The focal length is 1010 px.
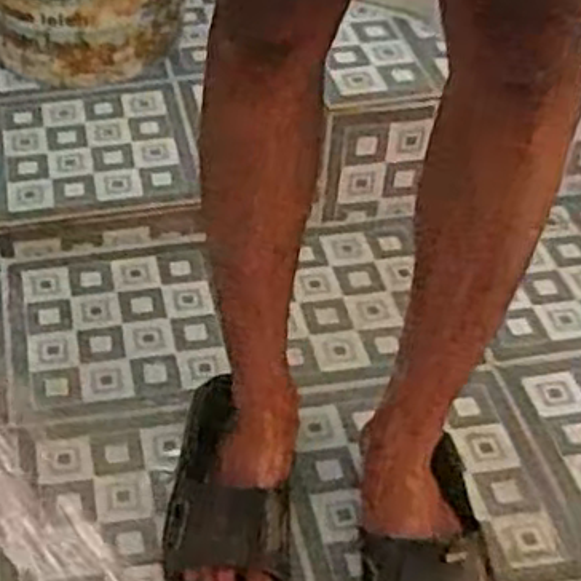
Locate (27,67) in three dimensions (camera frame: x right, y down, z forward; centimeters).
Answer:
(-33.9, -28.8, 128.1)

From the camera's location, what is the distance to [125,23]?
1240 millimetres

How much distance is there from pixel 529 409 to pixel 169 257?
0.415 metres

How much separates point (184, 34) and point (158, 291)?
428mm

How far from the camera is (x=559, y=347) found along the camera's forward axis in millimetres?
1102

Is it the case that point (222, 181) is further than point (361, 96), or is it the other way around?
point (361, 96)

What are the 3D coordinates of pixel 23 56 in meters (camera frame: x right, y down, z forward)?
(-0.345, -0.302, 1.278)

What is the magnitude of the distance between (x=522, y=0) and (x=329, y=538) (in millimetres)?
479

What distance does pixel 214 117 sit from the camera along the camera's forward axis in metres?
0.784

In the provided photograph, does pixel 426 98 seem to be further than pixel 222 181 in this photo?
Yes

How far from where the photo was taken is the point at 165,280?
112.3cm

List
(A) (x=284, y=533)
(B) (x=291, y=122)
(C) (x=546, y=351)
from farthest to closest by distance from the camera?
(C) (x=546, y=351)
(A) (x=284, y=533)
(B) (x=291, y=122)

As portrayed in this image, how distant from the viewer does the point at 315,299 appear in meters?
1.127

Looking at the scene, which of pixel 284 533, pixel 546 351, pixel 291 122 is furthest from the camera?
pixel 546 351

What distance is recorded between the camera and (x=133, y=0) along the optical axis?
122.4cm

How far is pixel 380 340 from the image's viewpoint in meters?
1.109

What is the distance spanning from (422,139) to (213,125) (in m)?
0.427

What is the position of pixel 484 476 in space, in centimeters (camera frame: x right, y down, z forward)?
(18.0, 17.6, 97.4)

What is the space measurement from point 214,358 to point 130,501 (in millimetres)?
197

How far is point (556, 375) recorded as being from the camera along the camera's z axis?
1066 millimetres

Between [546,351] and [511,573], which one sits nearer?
[511,573]

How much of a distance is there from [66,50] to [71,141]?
0.122m

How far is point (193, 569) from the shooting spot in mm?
855
